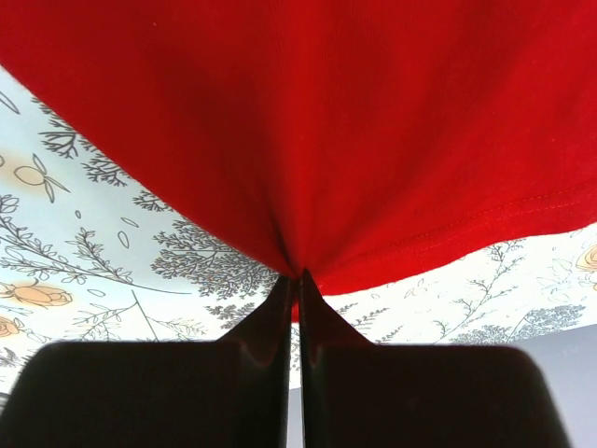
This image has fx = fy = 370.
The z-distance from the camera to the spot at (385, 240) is 13 centimeters.
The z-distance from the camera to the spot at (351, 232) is 13 centimeters.
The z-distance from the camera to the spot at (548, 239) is 15 centimeters.
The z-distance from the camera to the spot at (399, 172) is 11 centimeters.
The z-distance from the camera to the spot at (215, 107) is 9 centimeters.
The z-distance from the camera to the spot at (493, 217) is 13 centimeters.
